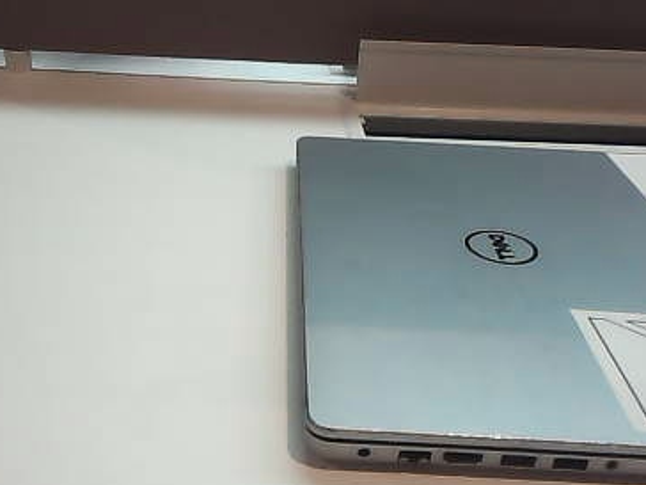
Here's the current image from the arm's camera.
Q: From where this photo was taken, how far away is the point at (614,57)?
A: The depth is 0.750 m.
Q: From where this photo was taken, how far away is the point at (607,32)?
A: The depth is 0.762 m.
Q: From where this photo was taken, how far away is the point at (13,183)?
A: The depth is 0.537 m.
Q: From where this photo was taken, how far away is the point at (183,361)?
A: The depth is 0.377 m.
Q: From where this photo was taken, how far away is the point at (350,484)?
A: The depth is 0.316 m.
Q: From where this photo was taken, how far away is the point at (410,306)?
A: The depth is 0.399 m.
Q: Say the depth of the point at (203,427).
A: About 0.338 m from the camera.
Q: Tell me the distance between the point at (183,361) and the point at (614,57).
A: Close to 0.543 m.
